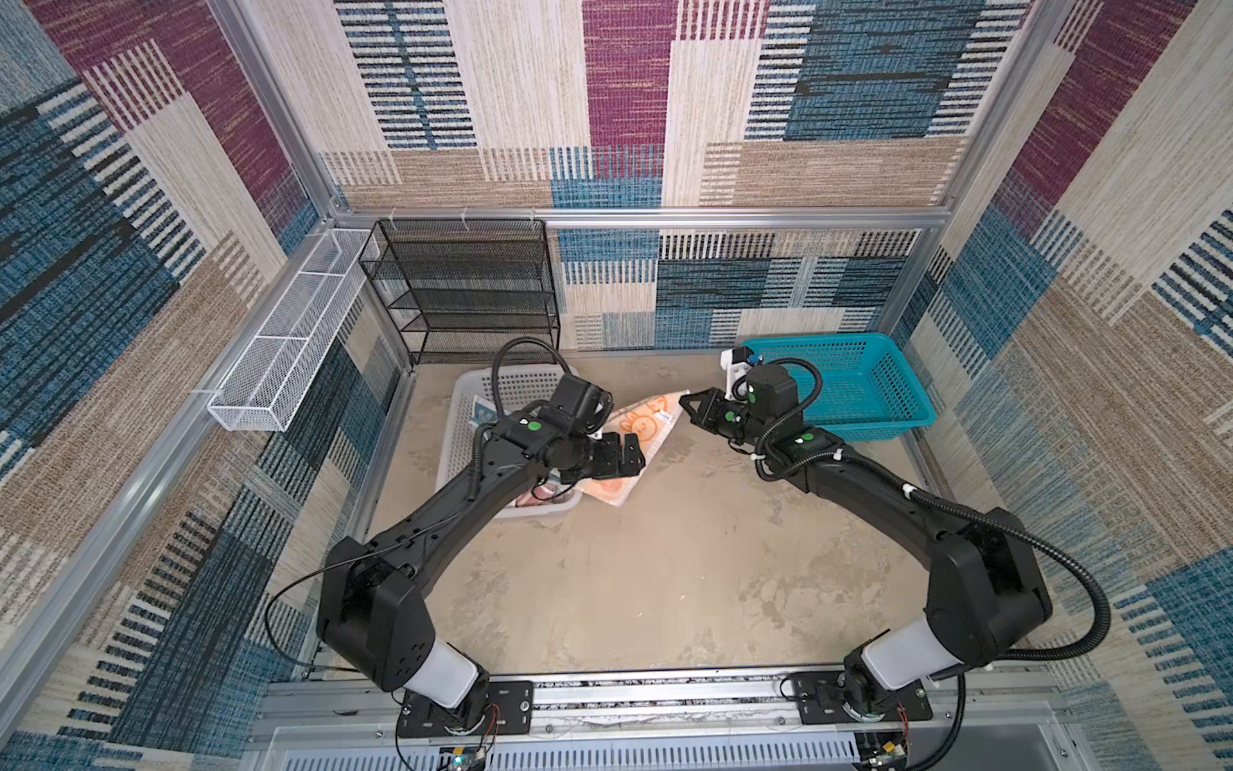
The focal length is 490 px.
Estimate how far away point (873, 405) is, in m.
1.119
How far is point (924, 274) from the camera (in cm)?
105.7
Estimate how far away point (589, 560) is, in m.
0.900
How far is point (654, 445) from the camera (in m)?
0.863
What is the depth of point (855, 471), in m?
0.570
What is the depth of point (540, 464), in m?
0.573
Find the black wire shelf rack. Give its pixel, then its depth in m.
(484, 295), 1.130 m
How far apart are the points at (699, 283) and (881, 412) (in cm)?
50.2
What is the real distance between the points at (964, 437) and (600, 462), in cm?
73.8
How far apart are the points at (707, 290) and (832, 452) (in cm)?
61.9
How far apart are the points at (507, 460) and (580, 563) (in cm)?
42.4
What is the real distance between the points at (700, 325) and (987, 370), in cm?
59.0
